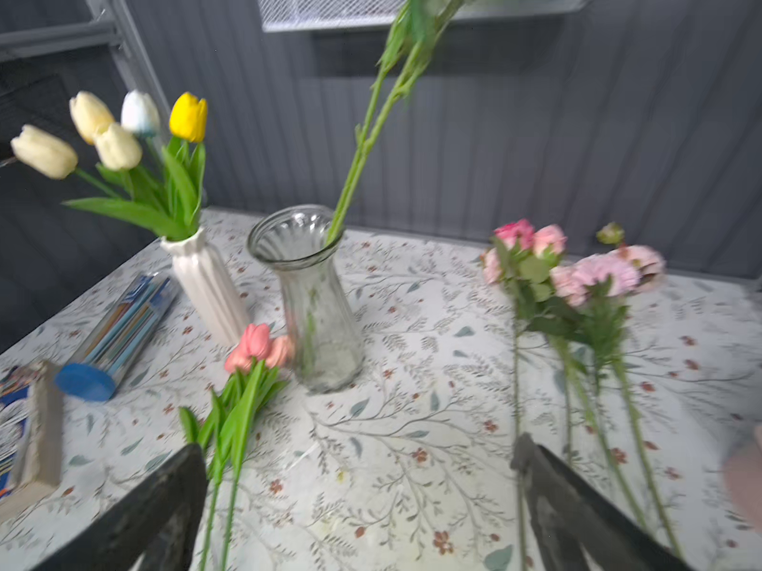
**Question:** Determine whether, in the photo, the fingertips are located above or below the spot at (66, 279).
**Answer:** below

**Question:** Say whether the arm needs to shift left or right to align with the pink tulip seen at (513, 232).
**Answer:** right

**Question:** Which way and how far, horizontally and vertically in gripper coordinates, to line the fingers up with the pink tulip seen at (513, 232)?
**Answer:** right by 8.2 inches, then down by 2.5 inches

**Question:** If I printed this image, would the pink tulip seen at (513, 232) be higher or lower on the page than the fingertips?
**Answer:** higher

